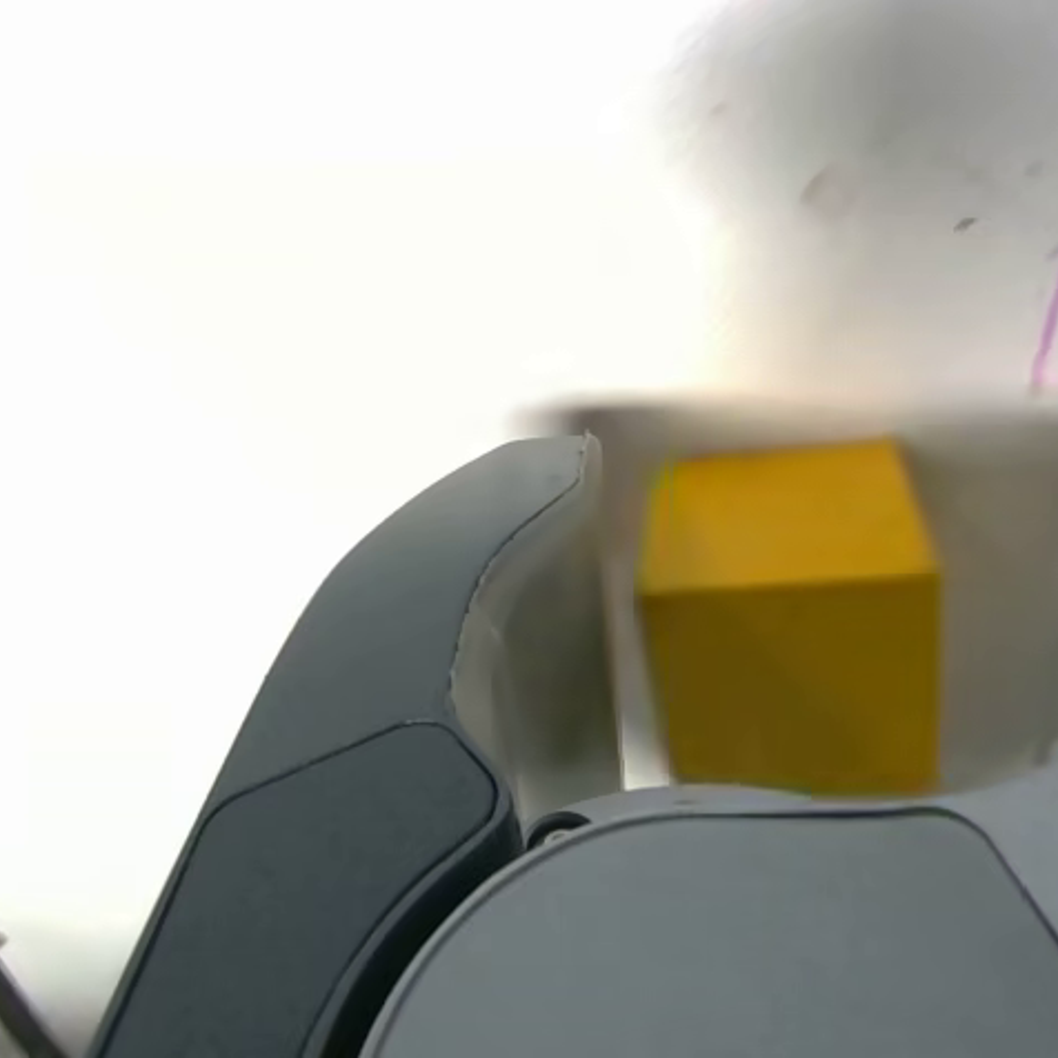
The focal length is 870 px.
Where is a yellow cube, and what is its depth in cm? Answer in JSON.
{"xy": [787, 574], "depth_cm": 11.5}
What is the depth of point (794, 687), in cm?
11.9
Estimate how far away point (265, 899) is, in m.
0.063
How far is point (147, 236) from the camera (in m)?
0.146
